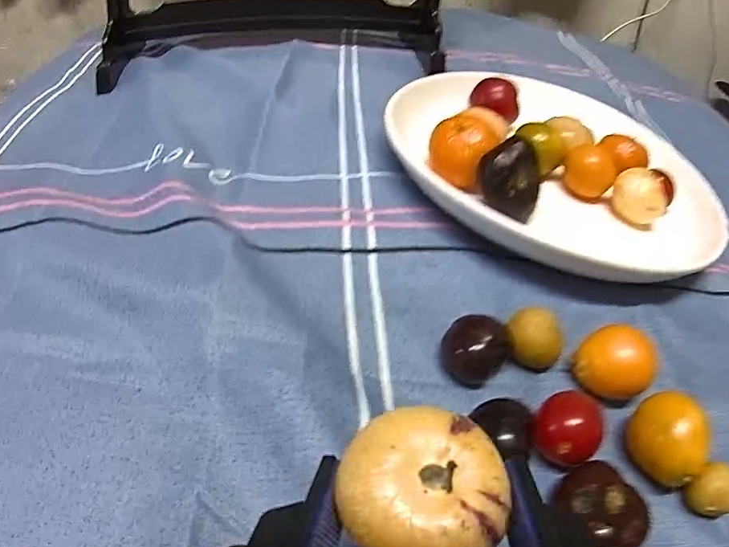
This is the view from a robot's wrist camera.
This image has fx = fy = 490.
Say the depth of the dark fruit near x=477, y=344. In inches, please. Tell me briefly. That's 8.2 inches.
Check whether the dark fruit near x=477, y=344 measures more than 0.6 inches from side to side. Yes
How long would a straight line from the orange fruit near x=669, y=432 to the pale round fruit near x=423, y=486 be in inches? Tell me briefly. roughly 5.2 inches
